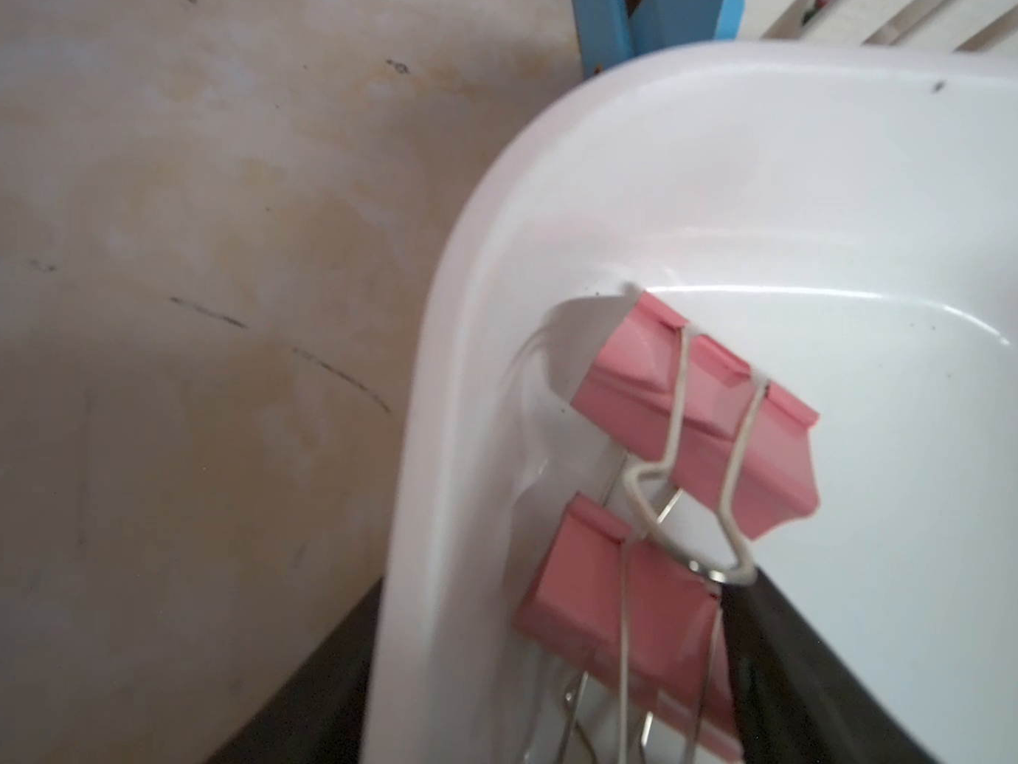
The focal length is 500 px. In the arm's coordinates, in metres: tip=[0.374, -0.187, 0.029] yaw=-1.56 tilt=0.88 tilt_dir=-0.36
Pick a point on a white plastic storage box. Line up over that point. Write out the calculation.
White plastic storage box: pixel (923, 185)
Spot straight below the gripper: (529, 583)
Offset right in the image ~ 0.074 m
Offset up in the image ~ 0.080 m
Image right, in the arm's axes = (cos(yaw), sin(yaw)) = (cos(-1.56), sin(-1.56)) = (0.011, -1.000)
Image up, in the arm's axes = (-sin(yaw), cos(yaw)) = (1.000, 0.011)
Move = offset right * image right + offset up * image up = 0.074 * (0.011, -1.000) + 0.080 * (1.000, 0.011) = (0.081, -0.073) m
Goal = tip + move = (0.374, -0.187) + (0.081, -0.073) = (0.455, -0.260) m
Distance to move = sqrt(0.081**2 + (-0.073)**2) = 0.109 m
Lined up to begin with (within 0.02 m)? 0.109 >= 0.02, so no
